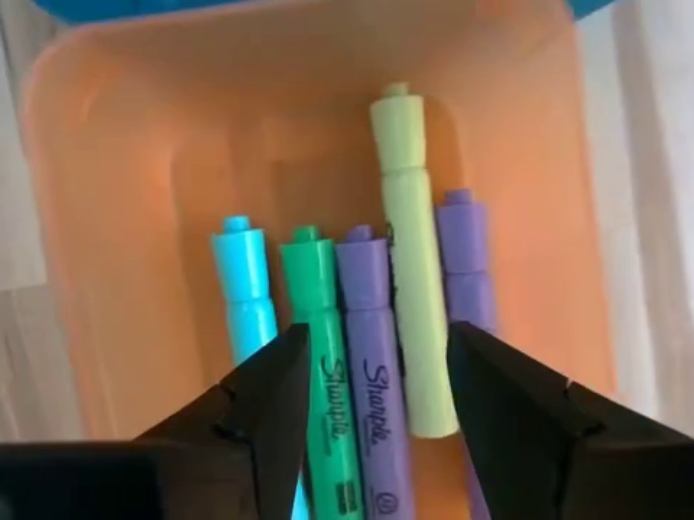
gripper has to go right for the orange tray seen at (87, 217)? no
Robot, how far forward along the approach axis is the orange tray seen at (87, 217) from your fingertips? 3 inches
